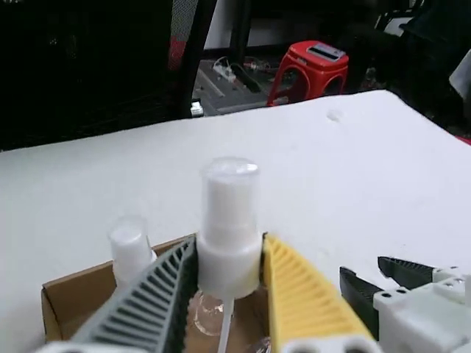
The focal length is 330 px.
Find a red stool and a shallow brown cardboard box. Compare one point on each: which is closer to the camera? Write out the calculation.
Red stool: pixel (319, 64), depth ≈ 148.7 cm
Shallow brown cardboard box: pixel (72, 297), depth ≈ 25.6 cm
Comparison: 25.6 < 148.7
Closer: shallow brown cardboard box
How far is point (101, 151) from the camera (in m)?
0.42
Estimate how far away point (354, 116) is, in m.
0.55
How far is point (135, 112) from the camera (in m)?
0.61
